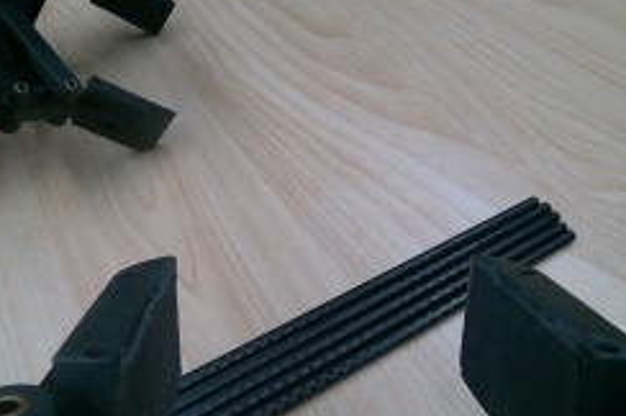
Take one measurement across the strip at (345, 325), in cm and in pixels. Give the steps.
Actual size ≈ 2.5 cm
Edge pixels: (331, 300), (366, 363)
Apparent size = √((366 − 331)² + (363 − 300)²) = 72 px
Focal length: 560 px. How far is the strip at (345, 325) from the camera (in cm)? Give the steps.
Depth = focal length × actual size / apparent size = 560 × 2.5 / 72 = 19.4 cm
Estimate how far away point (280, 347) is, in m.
0.188
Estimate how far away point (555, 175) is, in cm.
21.8
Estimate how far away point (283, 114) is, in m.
0.260
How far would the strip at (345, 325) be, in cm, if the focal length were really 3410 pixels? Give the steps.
Depth = focal length × actual size / apparent size = 3410 × 2.5 / 72 = 118.4 cm
